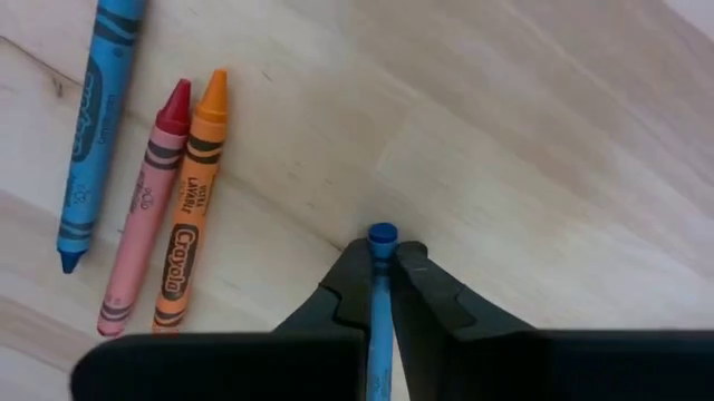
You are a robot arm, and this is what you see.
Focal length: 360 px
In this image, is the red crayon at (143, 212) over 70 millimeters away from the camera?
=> yes
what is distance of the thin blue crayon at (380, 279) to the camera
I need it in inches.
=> 3.9 inches
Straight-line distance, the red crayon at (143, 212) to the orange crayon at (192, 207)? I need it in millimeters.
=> 13 millimeters
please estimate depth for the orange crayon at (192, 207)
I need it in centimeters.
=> 9.4 centimeters
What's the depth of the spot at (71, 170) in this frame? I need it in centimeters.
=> 9.1 centimeters
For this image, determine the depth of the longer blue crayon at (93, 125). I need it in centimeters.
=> 8.6 centimeters
